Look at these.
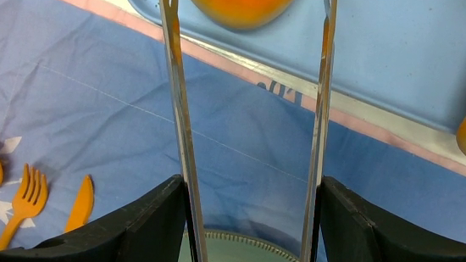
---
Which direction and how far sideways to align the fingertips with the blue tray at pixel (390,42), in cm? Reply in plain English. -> The lateral offset of the blue tray at pixel (390,42) from the gripper fingertips is 9.4 centimetres right.
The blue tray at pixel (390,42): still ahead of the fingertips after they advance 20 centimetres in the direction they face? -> Nope
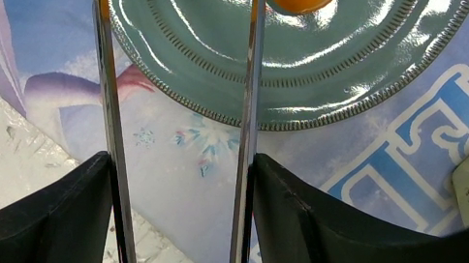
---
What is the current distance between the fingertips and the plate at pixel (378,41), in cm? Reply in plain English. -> The Euclidean distance from the gripper fingertips to the plate at pixel (378,41) is 15.2 centimetres.
